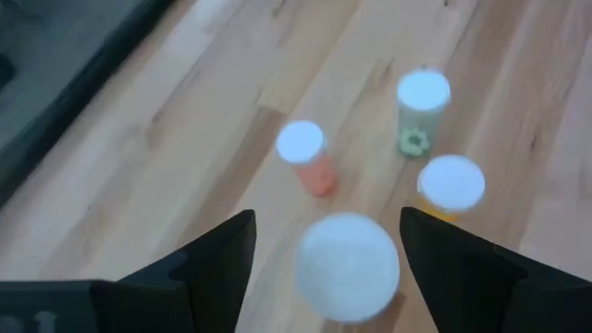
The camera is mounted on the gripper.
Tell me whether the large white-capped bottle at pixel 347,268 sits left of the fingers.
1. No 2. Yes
1.

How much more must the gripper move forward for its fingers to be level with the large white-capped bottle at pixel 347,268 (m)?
0.008 meters

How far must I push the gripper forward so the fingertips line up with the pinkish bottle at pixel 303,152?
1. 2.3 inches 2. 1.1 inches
1.

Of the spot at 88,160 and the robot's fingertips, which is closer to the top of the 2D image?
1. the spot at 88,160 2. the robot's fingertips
1.

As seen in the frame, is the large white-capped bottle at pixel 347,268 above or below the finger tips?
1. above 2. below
2.

